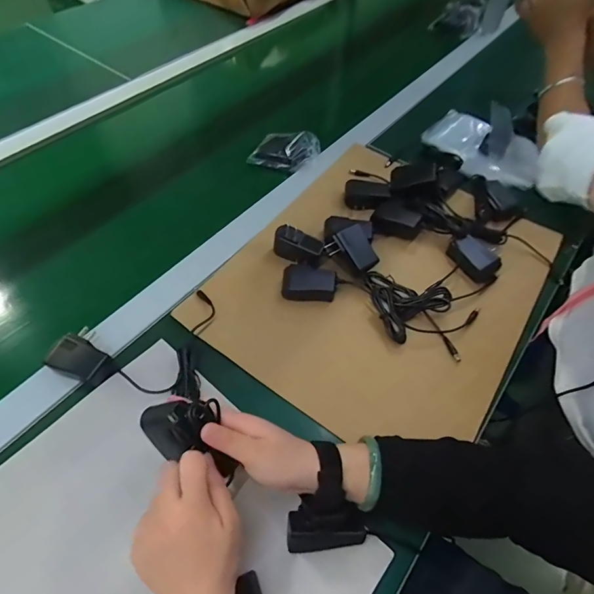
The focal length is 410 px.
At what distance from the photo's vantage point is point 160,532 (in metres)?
0.322

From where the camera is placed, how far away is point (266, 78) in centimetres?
128.3

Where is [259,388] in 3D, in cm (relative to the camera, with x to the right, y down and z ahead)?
(-4.5, 11.0, 49.7)

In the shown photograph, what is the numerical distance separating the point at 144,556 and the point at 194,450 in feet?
0.275

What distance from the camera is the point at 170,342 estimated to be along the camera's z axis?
0.523m

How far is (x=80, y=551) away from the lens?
390mm

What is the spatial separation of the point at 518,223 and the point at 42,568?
2.564 ft

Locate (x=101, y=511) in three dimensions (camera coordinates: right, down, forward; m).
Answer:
(-0.195, 0.214, 0.411)

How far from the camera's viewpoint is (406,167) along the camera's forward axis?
0.677m

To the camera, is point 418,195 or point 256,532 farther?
point 418,195

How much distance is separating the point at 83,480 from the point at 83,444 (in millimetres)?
35

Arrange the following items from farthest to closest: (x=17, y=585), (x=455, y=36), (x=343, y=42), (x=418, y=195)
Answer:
(x=343, y=42), (x=455, y=36), (x=418, y=195), (x=17, y=585)

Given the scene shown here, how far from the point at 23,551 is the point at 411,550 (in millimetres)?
365

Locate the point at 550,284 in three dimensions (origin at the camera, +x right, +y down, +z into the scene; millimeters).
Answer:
(384, -18, 623)

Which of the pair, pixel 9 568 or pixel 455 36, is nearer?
pixel 9 568

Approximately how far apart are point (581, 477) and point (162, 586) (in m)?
0.405

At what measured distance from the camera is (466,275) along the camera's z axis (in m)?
0.600

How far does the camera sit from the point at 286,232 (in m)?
0.572

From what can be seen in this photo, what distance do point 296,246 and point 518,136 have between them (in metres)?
0.502

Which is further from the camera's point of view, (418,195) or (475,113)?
(475,113)

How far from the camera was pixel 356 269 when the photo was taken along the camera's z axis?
56.9 cm

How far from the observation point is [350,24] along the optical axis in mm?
1354

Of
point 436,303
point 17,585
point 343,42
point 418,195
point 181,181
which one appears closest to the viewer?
point 17,585
